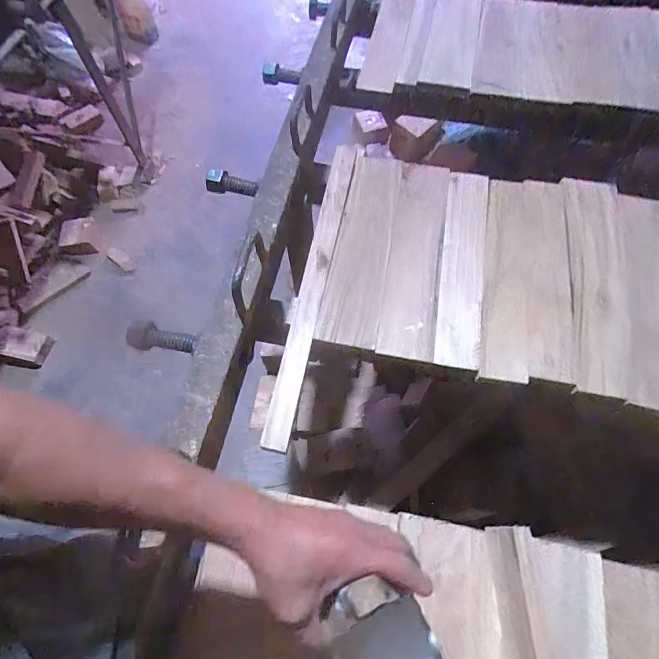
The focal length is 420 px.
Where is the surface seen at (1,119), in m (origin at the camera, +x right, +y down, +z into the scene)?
(-1.627, -1.043, 2.076)

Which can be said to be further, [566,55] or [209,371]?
[566,55]

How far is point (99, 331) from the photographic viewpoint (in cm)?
167.1

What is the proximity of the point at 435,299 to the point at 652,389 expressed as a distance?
1.112 feet

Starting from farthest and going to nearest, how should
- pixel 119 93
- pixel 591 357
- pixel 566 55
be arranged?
pixel 119 93, pixel 566 55, pixel 591 357

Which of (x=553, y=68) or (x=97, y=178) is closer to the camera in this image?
(x=553, y=68)

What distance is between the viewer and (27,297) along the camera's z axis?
149.3cm

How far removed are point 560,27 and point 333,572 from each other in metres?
1.24

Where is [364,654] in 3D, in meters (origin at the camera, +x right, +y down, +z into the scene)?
(0.038, 0.353, 0.454)

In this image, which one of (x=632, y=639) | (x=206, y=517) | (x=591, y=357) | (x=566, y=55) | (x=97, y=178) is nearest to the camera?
(x=206, y=517)

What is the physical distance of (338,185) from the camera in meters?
0.81

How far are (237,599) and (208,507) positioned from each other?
246 mm

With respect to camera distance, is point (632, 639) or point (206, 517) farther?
point (632, 639)

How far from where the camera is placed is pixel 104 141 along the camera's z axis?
6.071ft

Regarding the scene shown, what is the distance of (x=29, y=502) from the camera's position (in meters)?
0.29

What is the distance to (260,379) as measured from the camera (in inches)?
51.65

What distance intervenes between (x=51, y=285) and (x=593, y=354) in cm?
189.4

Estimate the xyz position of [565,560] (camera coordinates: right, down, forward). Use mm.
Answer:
(286, 281, 508)

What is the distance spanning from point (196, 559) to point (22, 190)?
1.98m

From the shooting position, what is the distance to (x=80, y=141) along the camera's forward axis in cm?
185.4

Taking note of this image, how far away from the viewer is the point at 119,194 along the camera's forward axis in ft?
5.98

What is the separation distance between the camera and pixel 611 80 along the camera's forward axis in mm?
952

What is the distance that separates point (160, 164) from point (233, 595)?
6.253 ft
